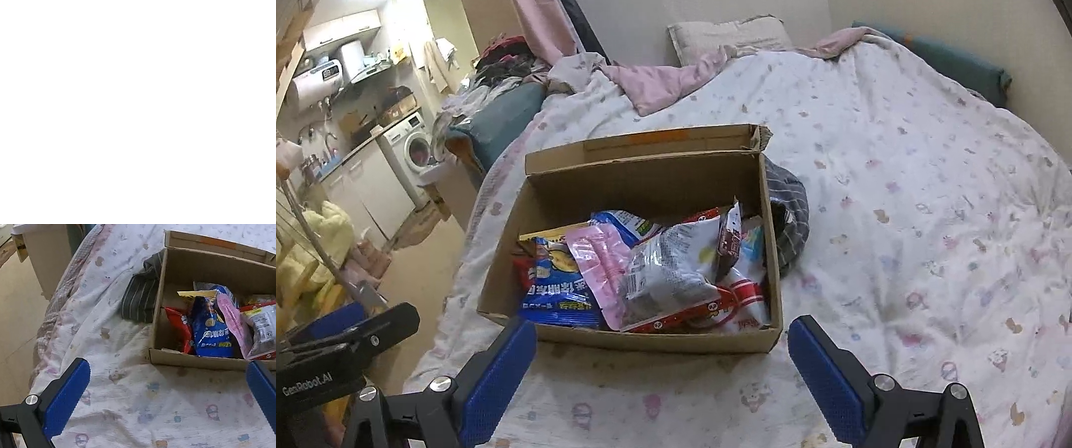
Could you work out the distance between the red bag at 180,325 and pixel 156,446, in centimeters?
18.1
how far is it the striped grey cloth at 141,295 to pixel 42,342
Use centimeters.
26.1
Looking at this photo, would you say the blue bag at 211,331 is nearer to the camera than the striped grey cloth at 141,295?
Yes.
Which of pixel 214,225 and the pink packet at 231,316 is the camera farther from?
pixel 214,225
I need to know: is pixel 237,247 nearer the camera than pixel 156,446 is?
No.
